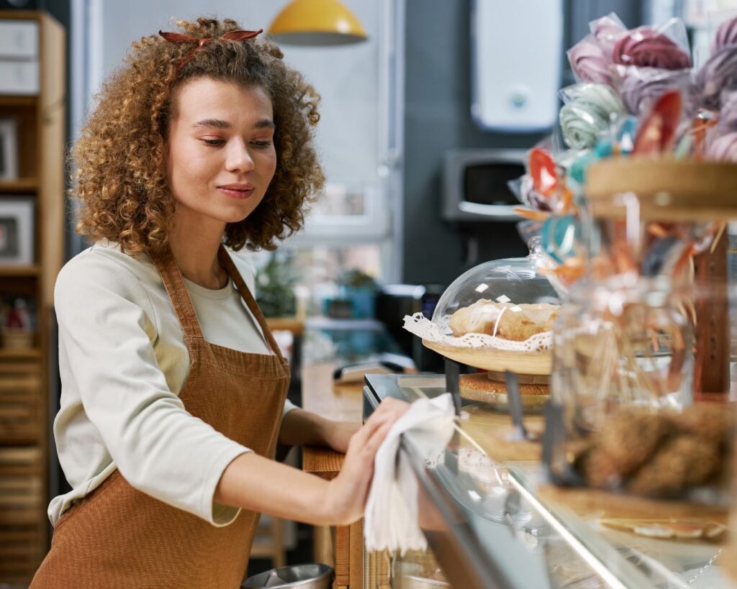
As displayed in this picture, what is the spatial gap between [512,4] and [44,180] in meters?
2.30

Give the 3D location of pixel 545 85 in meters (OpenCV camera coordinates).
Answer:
(0.85, -1.01, 4.32)

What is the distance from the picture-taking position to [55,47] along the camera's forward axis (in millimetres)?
4008

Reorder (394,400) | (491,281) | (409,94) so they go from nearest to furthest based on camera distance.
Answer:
(394,400), (491,281), (409,94)

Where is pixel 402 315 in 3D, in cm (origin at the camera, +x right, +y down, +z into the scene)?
(14, 9, 369)

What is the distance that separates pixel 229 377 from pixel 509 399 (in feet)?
2.42

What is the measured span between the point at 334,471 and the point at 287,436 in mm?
231

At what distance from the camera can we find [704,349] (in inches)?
31.6

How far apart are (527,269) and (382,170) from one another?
3617 mm

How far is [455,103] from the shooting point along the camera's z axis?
445 cm

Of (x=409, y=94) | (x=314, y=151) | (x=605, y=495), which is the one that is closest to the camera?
(x=605, y=495)

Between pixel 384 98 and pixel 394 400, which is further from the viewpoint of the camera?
pixel 384 98

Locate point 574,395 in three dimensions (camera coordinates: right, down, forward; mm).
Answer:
(141, 69, 615)

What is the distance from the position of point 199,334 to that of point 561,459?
2.70 ft

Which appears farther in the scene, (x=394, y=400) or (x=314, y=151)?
(x=314, y=151)

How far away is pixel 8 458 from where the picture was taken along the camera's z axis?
3.75 m

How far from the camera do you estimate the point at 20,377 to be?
151 inches

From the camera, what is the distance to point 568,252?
0.77m

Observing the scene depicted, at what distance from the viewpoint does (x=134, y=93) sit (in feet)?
4.75

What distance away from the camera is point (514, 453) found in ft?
2.28

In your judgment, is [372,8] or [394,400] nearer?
[394,400]

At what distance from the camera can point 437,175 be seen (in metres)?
4.44

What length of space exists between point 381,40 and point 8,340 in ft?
7.73
